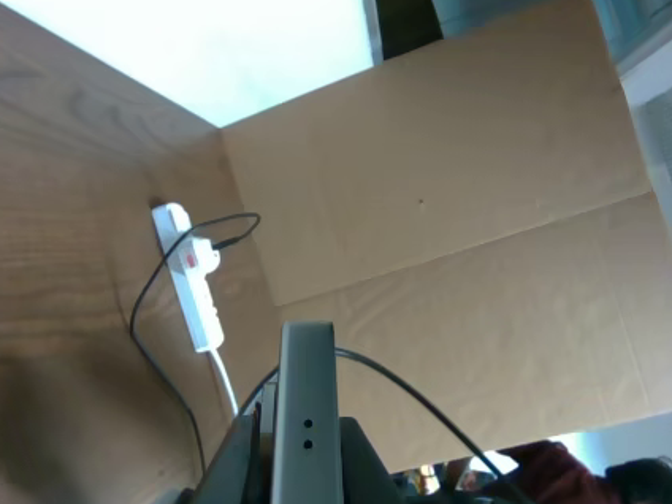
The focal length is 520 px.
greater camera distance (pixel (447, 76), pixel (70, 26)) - Pixel (447, 76)
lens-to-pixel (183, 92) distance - 89 centimetres
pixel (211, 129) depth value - 109 centimetres
